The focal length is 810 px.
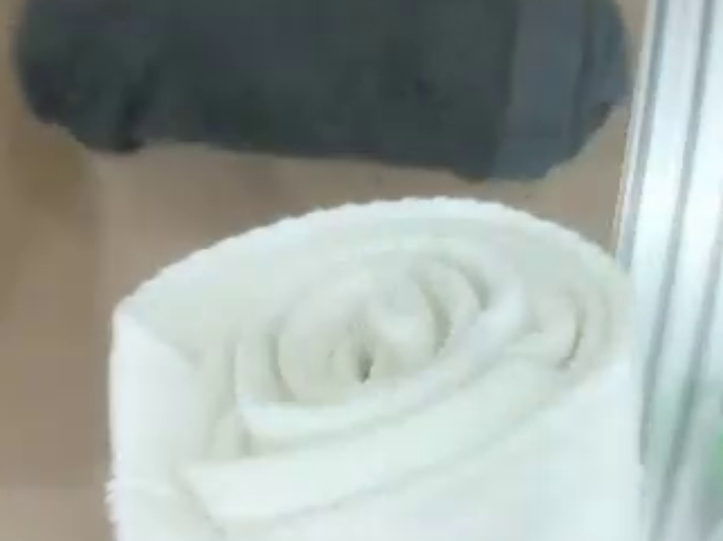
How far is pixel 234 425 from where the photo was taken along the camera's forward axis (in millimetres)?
100

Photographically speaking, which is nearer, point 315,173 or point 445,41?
point 445,41

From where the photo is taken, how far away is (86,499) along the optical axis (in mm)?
369

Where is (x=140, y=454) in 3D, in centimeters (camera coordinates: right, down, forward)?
(-2.9, 2.4, 10.3)

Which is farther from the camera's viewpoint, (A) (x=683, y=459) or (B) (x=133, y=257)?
(A) (x=683, y=459)

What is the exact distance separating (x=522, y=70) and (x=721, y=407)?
347mm

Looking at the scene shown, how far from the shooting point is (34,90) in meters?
0.27

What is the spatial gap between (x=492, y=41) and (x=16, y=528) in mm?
322

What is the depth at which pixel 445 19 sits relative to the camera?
24.9cm

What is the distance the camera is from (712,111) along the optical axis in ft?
1.52

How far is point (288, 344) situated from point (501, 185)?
0.774 feet

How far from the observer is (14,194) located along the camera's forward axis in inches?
13.17

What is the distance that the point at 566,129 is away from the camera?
0.867ft

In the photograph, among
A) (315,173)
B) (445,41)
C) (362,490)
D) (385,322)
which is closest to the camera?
(362,490)

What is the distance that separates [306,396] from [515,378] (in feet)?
0.09

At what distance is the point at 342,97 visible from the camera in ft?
0.85

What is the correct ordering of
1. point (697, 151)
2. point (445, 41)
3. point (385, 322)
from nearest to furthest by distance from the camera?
point (385, 322)
point (445, 41)
point (697, 151)

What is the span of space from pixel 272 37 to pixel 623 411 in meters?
0.19

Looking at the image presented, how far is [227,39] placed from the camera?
251 mm

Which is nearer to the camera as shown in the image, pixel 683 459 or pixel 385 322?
pixel 385 322

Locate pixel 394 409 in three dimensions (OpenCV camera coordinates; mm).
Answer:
(4, 16, 94)

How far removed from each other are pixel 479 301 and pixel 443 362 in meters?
0.01

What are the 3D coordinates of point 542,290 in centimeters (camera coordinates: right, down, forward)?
(2.5, 0.3, 11.0)
